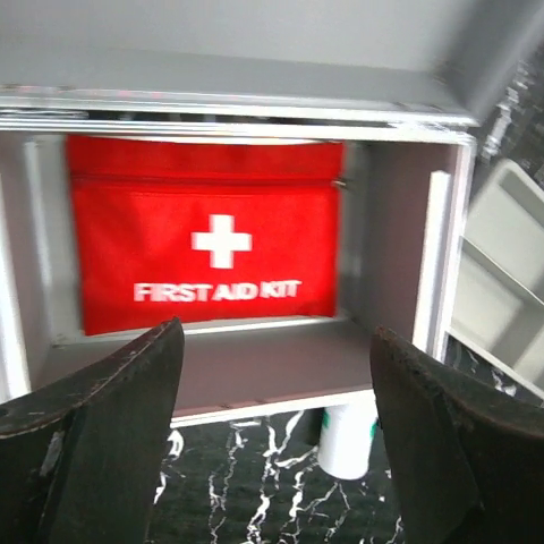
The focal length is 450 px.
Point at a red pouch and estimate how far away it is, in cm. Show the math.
Location: (195, 231)
Edges: (76, 235), (336, 242)
Apparent span = √((336 - 76)² + (242 - 235)²) = 260 px
Real span ≈ 18.0 cm
Depth = focal length · real span / apparent span = 450 · 18.0 / 260 = 31.2 cm
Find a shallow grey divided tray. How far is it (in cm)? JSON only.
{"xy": [543, 299], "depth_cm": 42.7}
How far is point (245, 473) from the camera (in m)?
0.407
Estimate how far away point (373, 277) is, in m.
0.350
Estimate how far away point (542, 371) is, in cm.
47.5
